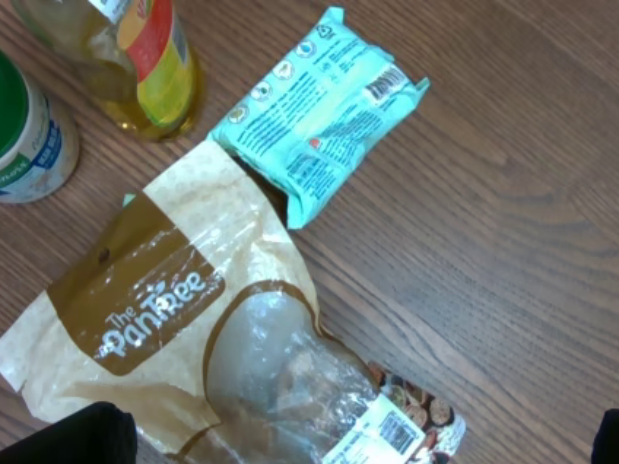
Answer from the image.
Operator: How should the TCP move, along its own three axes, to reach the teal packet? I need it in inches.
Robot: 1.2 inches to the left; 0.9 inches up; 8.1 inches forward
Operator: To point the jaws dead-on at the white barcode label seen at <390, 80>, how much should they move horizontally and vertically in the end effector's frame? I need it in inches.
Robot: 0.8 inches to the right; 1.8 inches up
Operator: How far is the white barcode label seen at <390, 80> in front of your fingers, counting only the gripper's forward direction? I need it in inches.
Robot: ~9.2 inches
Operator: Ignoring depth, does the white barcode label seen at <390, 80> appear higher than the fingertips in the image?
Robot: yes
